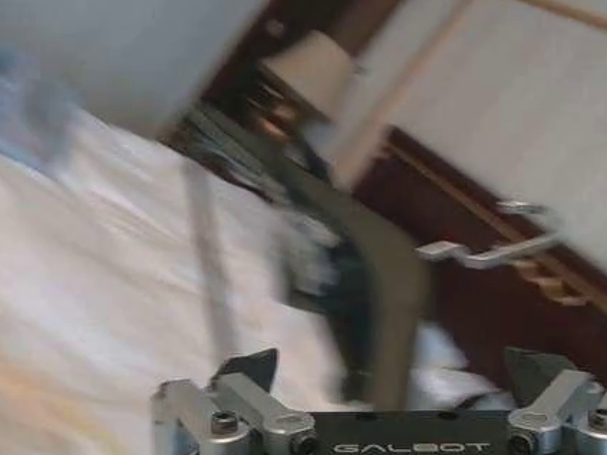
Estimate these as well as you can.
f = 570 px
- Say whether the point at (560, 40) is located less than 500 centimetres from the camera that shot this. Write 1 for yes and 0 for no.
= 1
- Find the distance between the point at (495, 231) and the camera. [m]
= 1.974
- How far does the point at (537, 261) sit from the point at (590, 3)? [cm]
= 109.6
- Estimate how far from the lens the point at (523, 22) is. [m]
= 2.308
